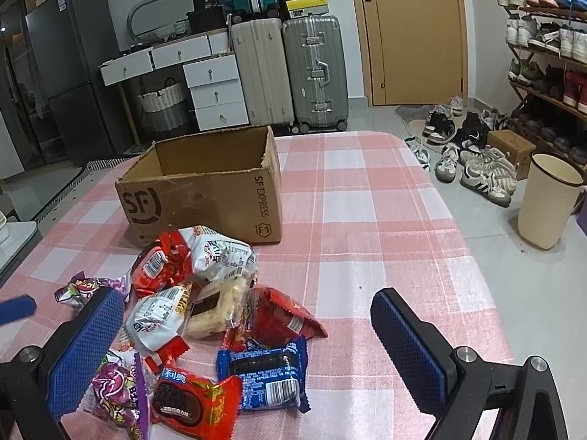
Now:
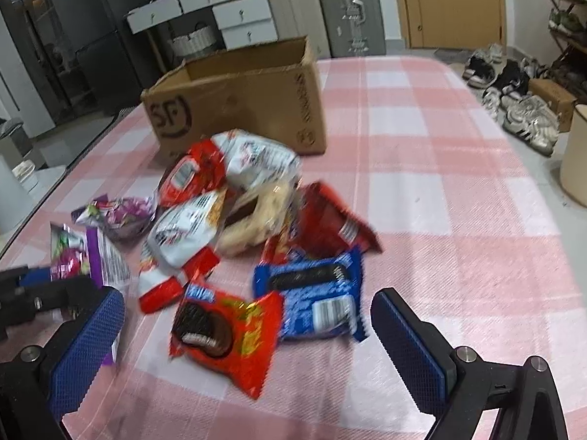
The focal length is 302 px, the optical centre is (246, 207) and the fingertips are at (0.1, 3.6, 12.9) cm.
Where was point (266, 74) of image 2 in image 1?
[229, 174]
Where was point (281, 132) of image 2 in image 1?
[241, 224]
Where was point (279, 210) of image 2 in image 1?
[237, 306]
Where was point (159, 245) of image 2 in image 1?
[136, 332]
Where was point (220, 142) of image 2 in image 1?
[187, 237]
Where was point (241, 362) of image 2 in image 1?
[210, 429]
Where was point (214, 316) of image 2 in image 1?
[186, 394]
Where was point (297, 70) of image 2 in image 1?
[257, 172]
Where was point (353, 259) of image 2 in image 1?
[298, 349]
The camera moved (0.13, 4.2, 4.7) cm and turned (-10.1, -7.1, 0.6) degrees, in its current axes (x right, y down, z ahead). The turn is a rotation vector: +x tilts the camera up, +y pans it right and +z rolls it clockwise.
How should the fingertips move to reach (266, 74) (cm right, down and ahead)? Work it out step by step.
Match in image 1: (229, 174)
Lens distortion: too large to triangulate
Depth ≈ 30.8 cm
Right of the camera ≈ 2.2 cm
Down from the camera ≈ -14.7 cm
From the fingertips = (right, down, depth) - fingertips = (2.2, -14.7, 30.8) - (0.1, 3.6, 12.9) = (2.1, -18.3, 17.9) cm
Would closing now pinch that exact spot? no
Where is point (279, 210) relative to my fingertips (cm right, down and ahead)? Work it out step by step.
Match in image 1: (237, 306)
Lens distortion: too large to triangulate
Depth ≈ 24.1 cm
Right of the camera = (x - centre x) * depth / focal length = (279 - 246) * 24.1 / 302 = 2.6 cm
Down from the camera = (y - centre y) * depth / focal length = (210 - 207) * 24.1 / 302 = 0.2 cm
From the fingertips = (right, down, depth) - fingertips = (2.6, 0.2, 24.1) - (0.1, 3.6, 12.9) = (2.5, -3.4, 11.2) cm
Would closing now pinch that exact spot? no
